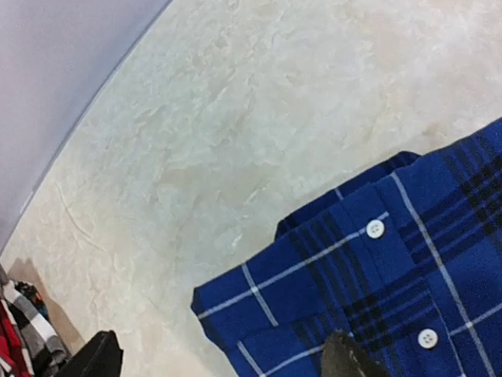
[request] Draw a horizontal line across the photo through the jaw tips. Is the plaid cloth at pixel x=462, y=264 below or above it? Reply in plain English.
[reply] In the photo, the plaid cloth at pixel x=462, y=264 is above the jaw tips.
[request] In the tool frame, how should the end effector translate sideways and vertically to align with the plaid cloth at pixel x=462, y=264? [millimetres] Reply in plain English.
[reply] It's 153mm right and 48mm down.
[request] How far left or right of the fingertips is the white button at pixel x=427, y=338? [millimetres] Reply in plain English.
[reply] I'd say 132mm right.
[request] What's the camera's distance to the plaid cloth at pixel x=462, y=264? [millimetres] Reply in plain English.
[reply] Close to 187mm.
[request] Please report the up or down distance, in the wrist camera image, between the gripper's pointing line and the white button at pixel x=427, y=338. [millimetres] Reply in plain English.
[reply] 91mm down in the wrist view.
